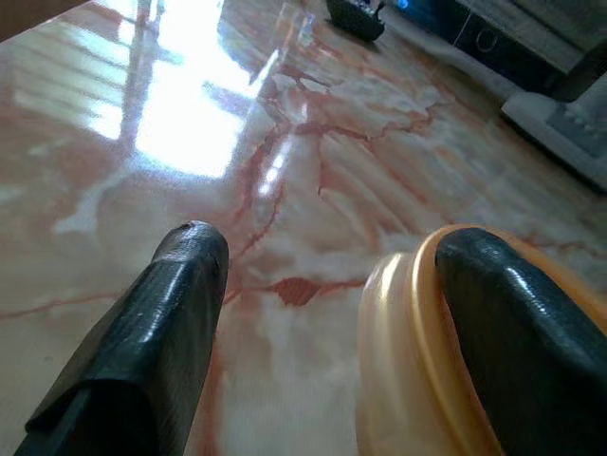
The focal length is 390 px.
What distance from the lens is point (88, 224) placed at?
142 millimetres

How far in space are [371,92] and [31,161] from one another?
33.3cm

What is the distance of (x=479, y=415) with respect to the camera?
79 millimetres

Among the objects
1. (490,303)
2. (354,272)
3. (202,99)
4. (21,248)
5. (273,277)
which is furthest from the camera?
(202,99)

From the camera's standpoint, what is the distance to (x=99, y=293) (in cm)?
12.7

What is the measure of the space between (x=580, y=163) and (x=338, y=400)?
2.213 feet

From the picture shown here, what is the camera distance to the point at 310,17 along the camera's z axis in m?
0.49

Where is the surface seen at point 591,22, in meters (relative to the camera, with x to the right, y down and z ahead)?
(0.625, -0.459, 0.844)

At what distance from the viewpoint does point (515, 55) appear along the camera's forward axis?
3.007ft

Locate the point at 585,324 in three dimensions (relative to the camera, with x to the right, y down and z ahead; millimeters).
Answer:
(46, 15, 63)

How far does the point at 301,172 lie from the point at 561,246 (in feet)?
0.97

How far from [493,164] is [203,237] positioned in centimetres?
44.0

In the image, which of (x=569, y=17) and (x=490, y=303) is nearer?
(x=490, y=303)

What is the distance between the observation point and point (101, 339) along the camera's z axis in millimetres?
59

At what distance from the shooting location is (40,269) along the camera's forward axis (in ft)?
0.40

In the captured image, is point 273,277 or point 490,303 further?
point 273,277

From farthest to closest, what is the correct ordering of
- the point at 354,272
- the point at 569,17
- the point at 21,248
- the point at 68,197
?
the point at 569,17 > the point at 354,272 > the point at 68,197 > the point at 21,248

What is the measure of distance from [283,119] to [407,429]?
225 millimetres

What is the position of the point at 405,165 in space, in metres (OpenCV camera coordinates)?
(0.083, -0.054, 0.324)

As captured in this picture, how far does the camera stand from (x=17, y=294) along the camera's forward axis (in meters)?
0.12

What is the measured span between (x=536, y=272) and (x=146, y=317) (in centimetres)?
7.1

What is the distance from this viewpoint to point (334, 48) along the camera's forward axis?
0.45m

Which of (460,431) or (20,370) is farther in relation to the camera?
(20,370)
